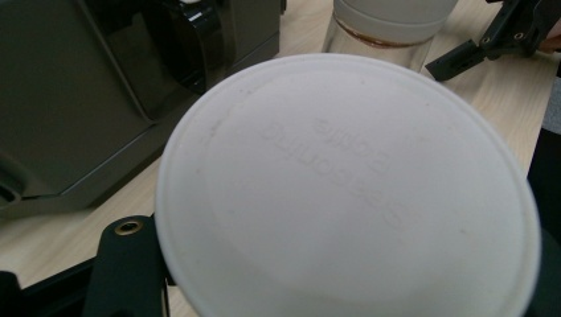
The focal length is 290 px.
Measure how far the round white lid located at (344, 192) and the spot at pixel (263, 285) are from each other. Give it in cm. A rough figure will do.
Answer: I'd say 3 cm.
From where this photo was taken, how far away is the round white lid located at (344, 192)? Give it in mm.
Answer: Its depth is about 70 mm.
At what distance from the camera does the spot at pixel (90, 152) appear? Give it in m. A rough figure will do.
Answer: The depth is 0.17 m.
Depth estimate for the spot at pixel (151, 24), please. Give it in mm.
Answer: 165 mm, roughly.
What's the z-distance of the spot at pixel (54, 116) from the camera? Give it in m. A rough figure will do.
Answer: The camera is 0.14 m from the spot at pixel (54, 116).
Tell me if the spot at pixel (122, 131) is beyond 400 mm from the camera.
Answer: No
